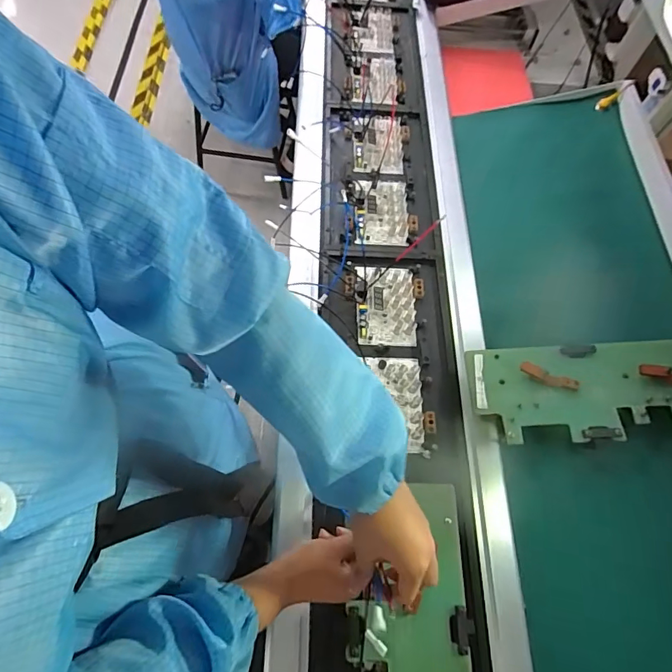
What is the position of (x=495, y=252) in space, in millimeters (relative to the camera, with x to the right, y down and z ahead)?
(310, -163, 856)

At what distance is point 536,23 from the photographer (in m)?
1.14

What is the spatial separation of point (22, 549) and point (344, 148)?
79.7 cm

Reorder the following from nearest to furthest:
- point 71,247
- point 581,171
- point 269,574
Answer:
point 71,247, point 269,574, point 581,171

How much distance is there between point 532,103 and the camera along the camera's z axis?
2.861 ft

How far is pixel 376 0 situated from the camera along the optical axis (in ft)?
3.29

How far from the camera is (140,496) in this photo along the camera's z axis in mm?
349

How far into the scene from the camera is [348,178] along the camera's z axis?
2.543 ft

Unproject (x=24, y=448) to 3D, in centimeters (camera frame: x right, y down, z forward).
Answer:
(-13.7, 4.9, 19.3)

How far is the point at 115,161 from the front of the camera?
0.685 ft

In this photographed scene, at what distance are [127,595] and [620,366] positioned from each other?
620mm

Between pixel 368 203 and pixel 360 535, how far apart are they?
0.54 m

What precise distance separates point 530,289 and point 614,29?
0.75 m

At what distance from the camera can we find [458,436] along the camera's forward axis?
60.7cm

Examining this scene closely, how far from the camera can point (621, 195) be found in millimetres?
736

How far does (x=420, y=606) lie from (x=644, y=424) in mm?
359

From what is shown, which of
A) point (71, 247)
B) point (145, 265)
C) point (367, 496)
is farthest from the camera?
point (367, 496)

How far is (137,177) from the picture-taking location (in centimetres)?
21.5

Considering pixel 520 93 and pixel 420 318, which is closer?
pixel 420 318

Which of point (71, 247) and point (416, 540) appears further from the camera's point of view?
point (416, 540)

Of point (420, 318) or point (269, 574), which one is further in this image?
point (420, 318)

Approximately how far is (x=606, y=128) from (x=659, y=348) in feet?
1.30

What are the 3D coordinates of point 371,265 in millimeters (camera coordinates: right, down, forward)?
(57, -114, 711)
